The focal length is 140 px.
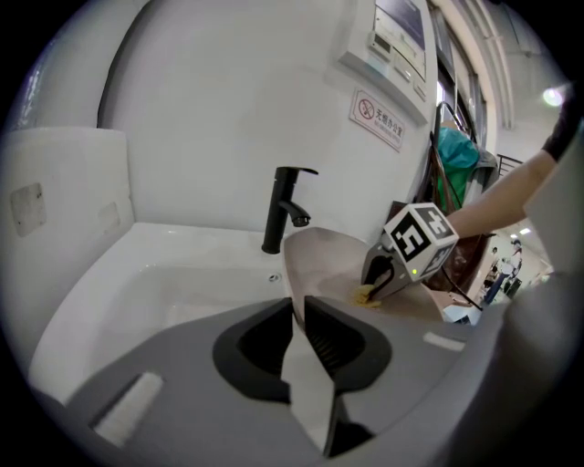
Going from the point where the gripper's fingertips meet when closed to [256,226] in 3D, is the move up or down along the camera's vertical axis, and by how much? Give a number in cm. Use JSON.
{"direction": "up", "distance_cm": 6.7}

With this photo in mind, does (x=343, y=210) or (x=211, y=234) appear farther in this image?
(x=343, y=210)

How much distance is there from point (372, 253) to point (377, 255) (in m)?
0.012

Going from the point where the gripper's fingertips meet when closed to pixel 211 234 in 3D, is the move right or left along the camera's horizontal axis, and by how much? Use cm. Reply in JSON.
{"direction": "left", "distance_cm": 20.1}

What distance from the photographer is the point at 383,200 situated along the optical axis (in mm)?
459

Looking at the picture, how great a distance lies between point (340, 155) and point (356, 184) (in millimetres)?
107

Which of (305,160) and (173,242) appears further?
(305,160)

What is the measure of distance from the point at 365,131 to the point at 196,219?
540 millimetres

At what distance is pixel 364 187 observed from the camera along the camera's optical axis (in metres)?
0.414

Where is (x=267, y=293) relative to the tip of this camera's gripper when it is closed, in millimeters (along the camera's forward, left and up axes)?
(135, 57, -64)

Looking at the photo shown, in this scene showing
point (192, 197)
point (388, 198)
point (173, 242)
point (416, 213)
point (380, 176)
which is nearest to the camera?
point (416, 213)

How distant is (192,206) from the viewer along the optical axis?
0.294 m

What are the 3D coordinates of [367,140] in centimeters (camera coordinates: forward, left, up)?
(34.8, -22.6, 28.3)

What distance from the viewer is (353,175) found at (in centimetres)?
38.6

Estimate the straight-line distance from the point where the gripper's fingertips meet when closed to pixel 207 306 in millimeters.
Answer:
184

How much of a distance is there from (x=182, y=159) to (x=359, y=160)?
1.566 ft

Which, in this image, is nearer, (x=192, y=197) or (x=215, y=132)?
(x=215, y=132)

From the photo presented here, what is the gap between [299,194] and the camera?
366 millimetres

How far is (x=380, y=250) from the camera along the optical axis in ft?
0.745

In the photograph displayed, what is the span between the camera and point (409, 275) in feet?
0.575

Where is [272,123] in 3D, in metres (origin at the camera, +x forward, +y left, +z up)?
(0.271, 0.050, 0.253)

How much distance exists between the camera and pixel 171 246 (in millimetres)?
232

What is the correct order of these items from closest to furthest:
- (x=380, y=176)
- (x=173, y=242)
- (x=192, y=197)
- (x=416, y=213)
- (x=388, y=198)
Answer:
1. (x=416, y=213)
2. (x=173, y=242)
3. (x=192, y=197)
4. (x=380, y=176)
5. (x=388, y=198)

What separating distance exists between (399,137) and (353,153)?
0.780 feet

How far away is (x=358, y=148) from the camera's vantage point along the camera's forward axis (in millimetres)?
353

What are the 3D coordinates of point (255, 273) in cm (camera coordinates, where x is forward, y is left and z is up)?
(25.8, 7.4, -8.2)

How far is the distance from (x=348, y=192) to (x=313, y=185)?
0.122 metres
